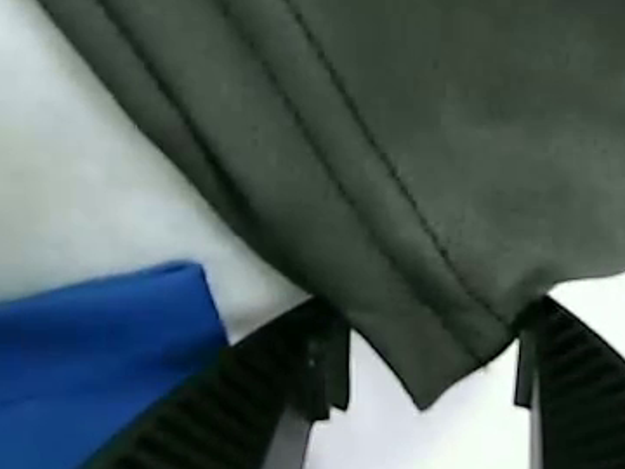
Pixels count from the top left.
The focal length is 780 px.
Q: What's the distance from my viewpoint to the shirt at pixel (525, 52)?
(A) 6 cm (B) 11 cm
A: B
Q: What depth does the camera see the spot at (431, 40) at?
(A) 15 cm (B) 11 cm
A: B
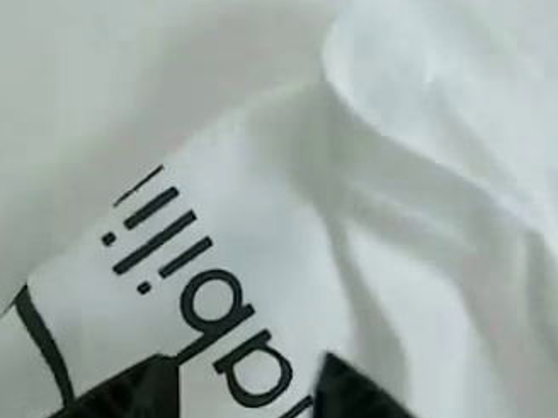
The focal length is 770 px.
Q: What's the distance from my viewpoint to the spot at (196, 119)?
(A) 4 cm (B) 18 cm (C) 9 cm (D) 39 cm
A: B
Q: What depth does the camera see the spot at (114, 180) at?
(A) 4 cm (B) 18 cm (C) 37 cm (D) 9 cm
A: B
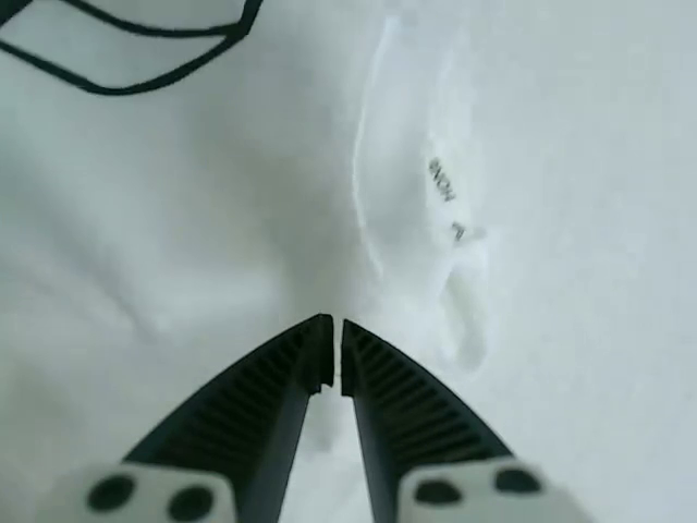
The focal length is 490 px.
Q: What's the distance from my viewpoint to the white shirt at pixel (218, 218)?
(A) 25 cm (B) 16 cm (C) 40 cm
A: B
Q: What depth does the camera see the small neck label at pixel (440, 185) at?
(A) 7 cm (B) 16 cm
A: B
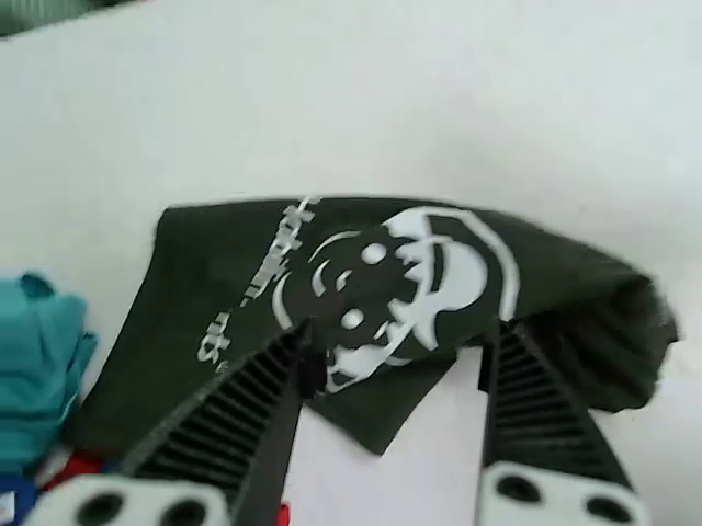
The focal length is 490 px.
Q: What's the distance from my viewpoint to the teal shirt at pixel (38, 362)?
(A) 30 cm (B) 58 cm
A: A
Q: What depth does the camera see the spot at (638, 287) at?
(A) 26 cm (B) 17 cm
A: A
